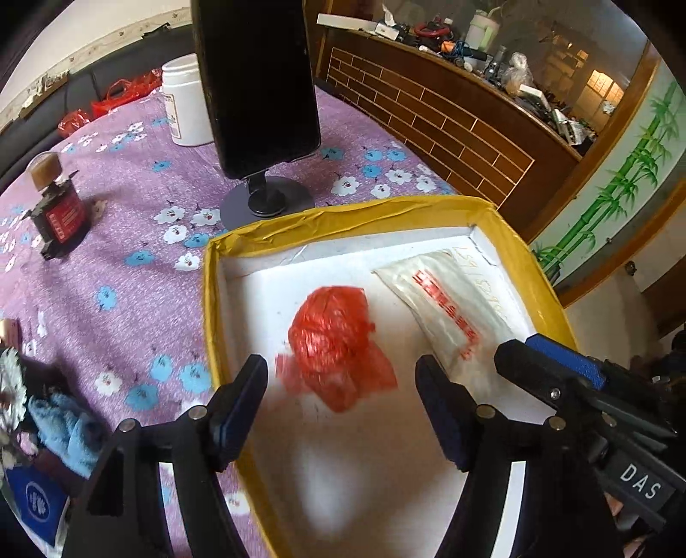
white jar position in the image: column 185, row 103
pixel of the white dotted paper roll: Can't see any white dotted paper roll
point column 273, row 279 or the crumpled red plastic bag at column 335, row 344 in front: The crumpled red plastic bag at column 335, row 344
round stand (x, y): column 267, row 201
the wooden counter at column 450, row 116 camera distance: 0.640 meters
